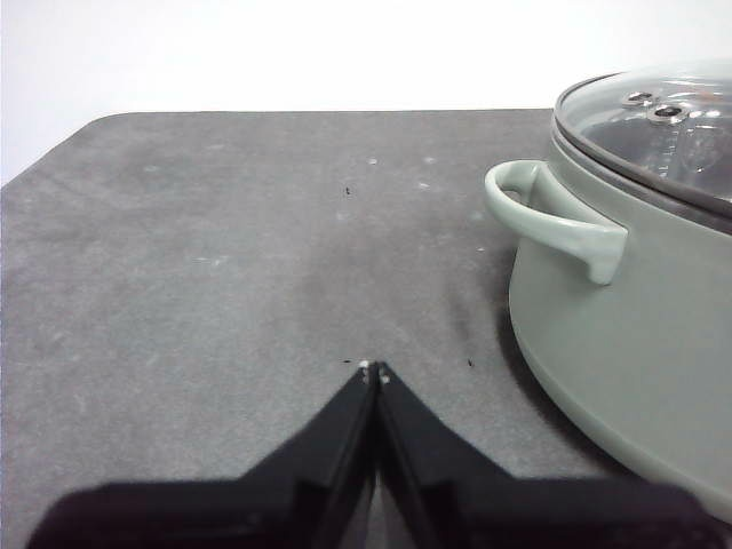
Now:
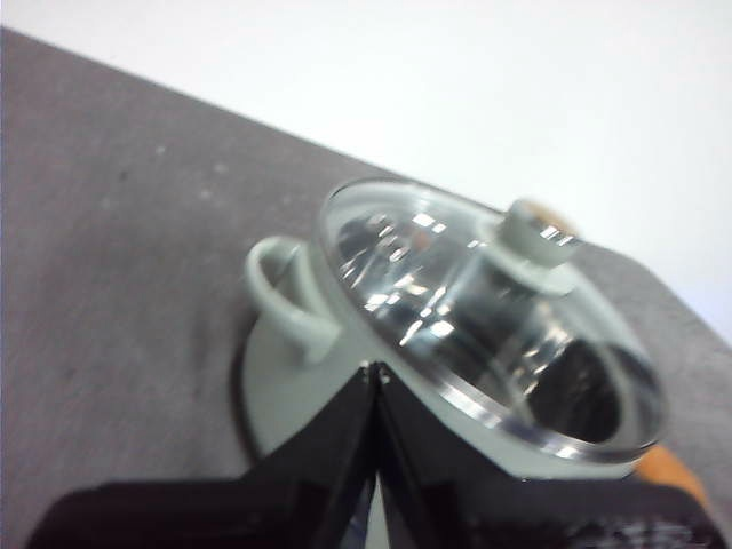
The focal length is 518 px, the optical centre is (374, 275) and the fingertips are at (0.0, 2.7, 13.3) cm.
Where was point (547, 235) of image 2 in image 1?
out of view
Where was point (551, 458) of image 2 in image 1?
out of view
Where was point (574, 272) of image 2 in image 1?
out of view
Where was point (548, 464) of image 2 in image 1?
out of view
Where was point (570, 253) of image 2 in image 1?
out of view
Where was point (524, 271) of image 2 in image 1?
out of view
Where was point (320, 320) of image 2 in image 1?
[597, 226]
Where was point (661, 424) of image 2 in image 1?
out of view
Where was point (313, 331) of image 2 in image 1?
[591, 239]
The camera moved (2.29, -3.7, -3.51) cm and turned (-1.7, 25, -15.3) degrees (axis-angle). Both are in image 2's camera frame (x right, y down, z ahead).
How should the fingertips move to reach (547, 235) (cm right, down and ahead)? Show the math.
Match in image 1: out of view, so can't triangulate
Estimated depth ≈ 28.3 cm
Right of the camera = (x - centre x) * depth / focal length = (547 - 374) * 28.3 / 518 = 9.5 cm
Down from the camera = (y - centre y) * depth / focal length = (235 - 275) * 28.3 / 518 = -2.2 cm
Offset = (right, down, depth) - fingertips = (9.5, -2.2, 28.3) - (0.0, 2.7, 13.3) = (9.5, -4.9, 15.0) cm
Is that point where the fingertips would close? no
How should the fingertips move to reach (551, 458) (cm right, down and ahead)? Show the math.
Match in image 1: out of view, so can't triangulate
Estimated depth ≈ 23.0 cm
Right of the camera = (x - centre x) * depth / focal length = (551 - 374) * 23.0 / 518 = 7.9 cm
Down from the camera = (y - centre y) * depth / focal length = (458 - 275) * 23.0 / 518 = 8.1 cm
Offset = (right, down, depth) - fingertips = (7.9, 8.1, 23.0) - (0.0, 2.7, 13.3) = (7.9, 5.4, 9.7) cm
Is that point where the fingertips would close? no
